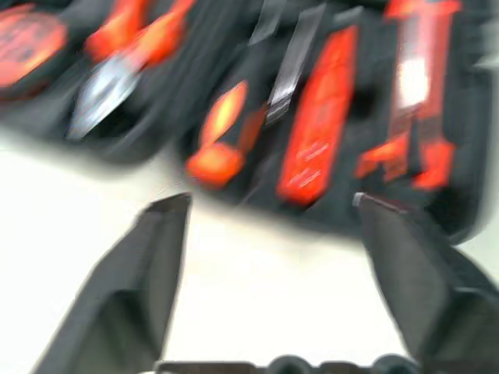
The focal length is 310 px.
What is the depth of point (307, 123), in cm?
15.0
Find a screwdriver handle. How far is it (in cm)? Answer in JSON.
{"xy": [229, 132], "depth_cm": 14.3}
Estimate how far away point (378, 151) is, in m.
0.144
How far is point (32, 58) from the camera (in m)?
0.167
